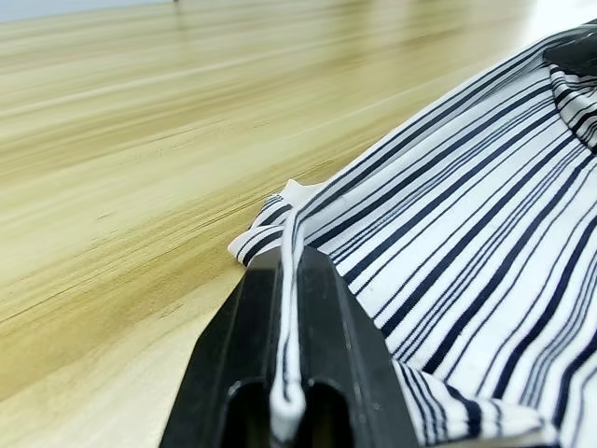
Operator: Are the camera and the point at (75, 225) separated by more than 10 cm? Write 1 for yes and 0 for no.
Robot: 1
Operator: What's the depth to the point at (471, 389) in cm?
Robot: 8.9
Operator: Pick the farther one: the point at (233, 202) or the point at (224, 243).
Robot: point at (233, 202)
